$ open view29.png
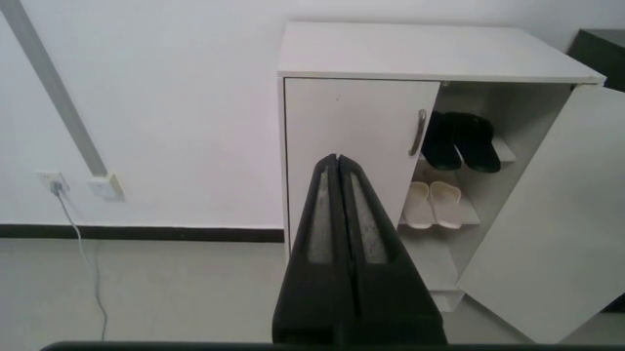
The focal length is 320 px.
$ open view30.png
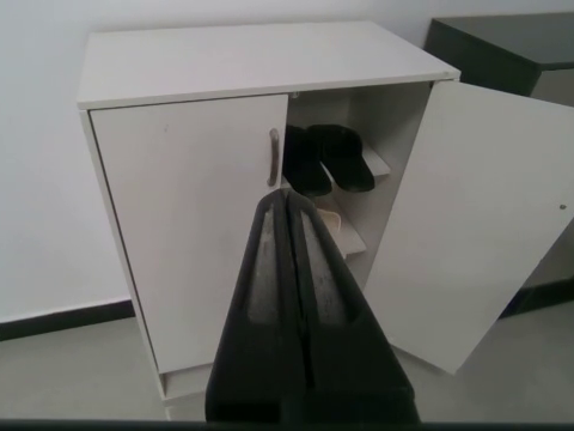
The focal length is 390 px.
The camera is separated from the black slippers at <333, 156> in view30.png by 0.817 m.
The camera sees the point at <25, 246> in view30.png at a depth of 0.894 m.
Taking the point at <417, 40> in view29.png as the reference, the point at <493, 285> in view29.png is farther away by 0.243 m.
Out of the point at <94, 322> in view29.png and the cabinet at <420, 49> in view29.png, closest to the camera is the cabinet at <420, 49> in view29.png.
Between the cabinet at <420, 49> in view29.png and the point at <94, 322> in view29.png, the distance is 1.238 m.
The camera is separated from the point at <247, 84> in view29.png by 0.843 m.
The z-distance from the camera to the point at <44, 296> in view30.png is 1.011 m.
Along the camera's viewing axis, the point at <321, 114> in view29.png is 0.563 m out.
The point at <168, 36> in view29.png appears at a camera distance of 0.770 m.
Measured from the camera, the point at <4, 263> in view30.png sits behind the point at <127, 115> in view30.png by 0.429 m.
